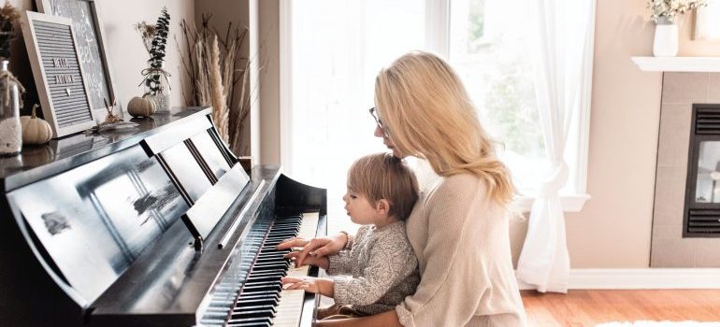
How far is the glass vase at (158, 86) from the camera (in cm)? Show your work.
Edges: (150, 66), (158, 112)
Real size: about 15.3 cm
Size in the image = sqrt((158 - 150)^2 + (112 - 66)^2) = 47 px
Focal length: about 690 px
Depth = focal length * real size / size in the image = 690 * 15.3 / 47 = 224.6 cm
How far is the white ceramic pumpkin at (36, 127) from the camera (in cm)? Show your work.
Edges: (36, 104), (36, 145)
Real size: about 8.1 cm
Size in the image = 145 - 104 = 41 px
Depth = focal length * real size / size in the image = 690 * 8.1 / 41 = 136.3 cm
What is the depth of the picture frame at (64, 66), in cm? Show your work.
Edges: (43, 13), (73, 133)
Real size: about 28.2 cm
Size in the image = sqrt((73 - 43)^2 + (133 - 13)^2) = 124 px
Depth = focal length * real size / size in the image = 690 * 28.2 / 124 = 156.9 cm
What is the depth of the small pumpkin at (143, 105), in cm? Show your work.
Edges: (126, 107), (156, 107)
Real size: about 8.5 cm
Size in the image = 156 - 126 = 30 px
Depth = focal length * real size / size in the image = 690 * 8.5 / 30 = 195.5 cm
